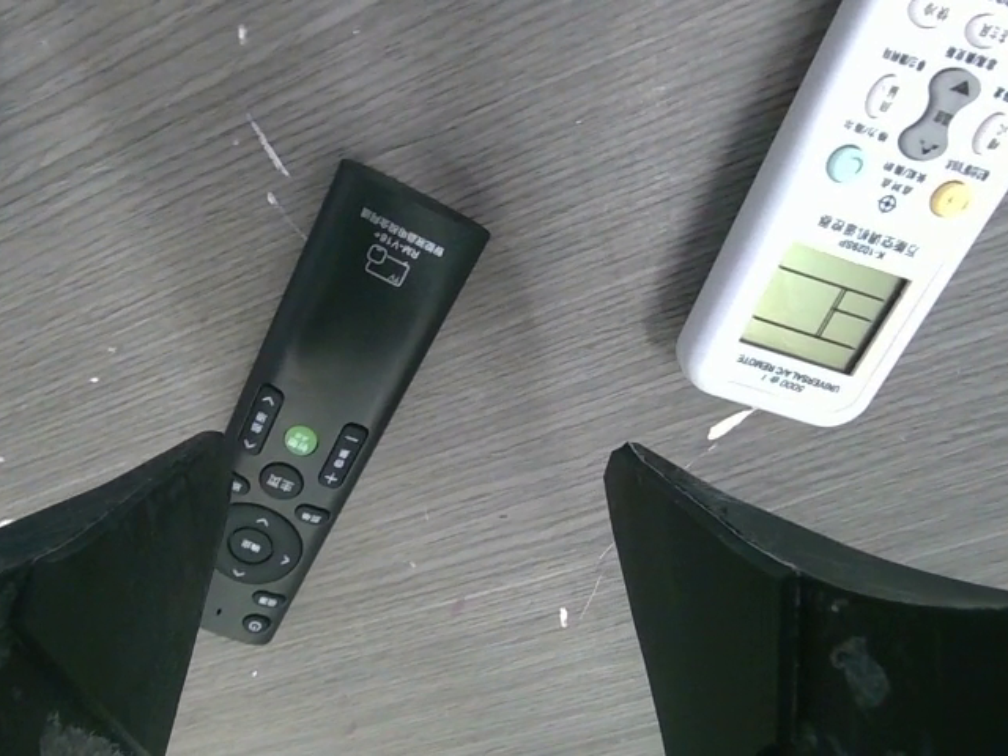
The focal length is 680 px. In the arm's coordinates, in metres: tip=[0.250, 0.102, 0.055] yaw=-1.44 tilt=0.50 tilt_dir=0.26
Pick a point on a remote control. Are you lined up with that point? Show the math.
Remote control: at (944, 77)
Going straight down, the gripper lands at: (431, 377)
Gap right in the image ≈ 0.105 m
Gap up in the image ≈ 0.078 m
Image right, in the arm's axes = (cos(yaw), sin(yaw)) = (cos(-1.44), sin(-1.44)) = (0.130, -0.991)
Image up, in the arm's axes = (-sin(yaw), cos(yaw)) = (0.991, 0.130)
Move = gap right · image right + gap up · image up = 0.105 · (0.130, -0.991) + 0.078 · (0.991, 0.130) = (0.091, -0.094) m
Goal = tip + move = (0.250, 0.102) + (0.091, -0.094) = (0.341, 0.008) m
Distance to move = √(0.091² + (-0.094)²) = 0.131 m
Lined up (within 0.02 m)? 0.131 ≥ 0.02, so no
